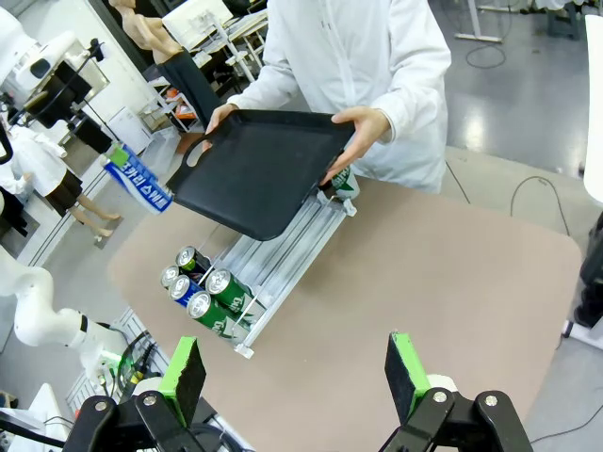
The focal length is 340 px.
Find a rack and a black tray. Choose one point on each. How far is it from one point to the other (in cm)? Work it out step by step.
Rack: pixel (270, 267), depth ≈ 72.9 cm
Black tray: pixel (268, 159), depth ≈ 65.5 cm
Gap across the image ≈ 21.7 cm
Depth gap = 72.9 - 65.5 = 7.4 cm
Total distance = √(gap across the image² + depth gap²) = √(21.7² + 7.4²) = 22.9 cm
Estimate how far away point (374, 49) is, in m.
0.615
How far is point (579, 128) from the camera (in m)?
1.576
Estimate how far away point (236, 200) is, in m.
0.636
